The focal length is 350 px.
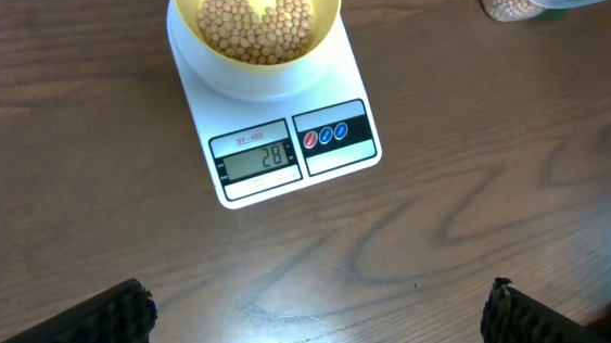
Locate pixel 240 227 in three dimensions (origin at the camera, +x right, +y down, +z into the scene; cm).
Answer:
(-5.7, 5.0, 31.3)

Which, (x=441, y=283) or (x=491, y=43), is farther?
(x=491, y=43)

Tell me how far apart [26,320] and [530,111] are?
507mm

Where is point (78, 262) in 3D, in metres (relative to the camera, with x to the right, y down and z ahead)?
(-0.183, 0.074, 0.290)

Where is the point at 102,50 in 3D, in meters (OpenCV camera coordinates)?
(-0.175, -0.105, 0.314)

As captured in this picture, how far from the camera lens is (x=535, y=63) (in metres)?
0.384

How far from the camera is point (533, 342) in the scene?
0.245ft

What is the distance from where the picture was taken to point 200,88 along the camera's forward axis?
29.8cm

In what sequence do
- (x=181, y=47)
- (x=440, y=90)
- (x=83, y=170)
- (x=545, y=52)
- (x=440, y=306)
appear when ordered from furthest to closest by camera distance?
1. (x=545, y=52)
2. (x=440, y=90)
3. (x=440, y=306)
4. (x=83, y=170)
5. (x=181, y=47)

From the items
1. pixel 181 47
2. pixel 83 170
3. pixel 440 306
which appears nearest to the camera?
pixel 181 47

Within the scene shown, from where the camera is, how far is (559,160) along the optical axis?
37.3cm

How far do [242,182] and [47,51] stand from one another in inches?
7.79

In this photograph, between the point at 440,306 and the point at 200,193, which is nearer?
the point at 200,193

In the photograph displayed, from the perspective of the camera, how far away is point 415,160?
0.347 meters

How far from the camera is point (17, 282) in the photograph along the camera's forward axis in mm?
282

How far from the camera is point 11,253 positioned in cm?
28.4

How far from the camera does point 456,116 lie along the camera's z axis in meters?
0.360

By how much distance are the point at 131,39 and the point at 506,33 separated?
383 mm

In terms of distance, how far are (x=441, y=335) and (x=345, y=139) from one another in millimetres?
210

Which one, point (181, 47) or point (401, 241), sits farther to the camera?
point (401, 241)

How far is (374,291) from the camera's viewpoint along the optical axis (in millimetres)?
324

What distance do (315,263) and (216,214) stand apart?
98 millimetres

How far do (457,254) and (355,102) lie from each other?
0.181m
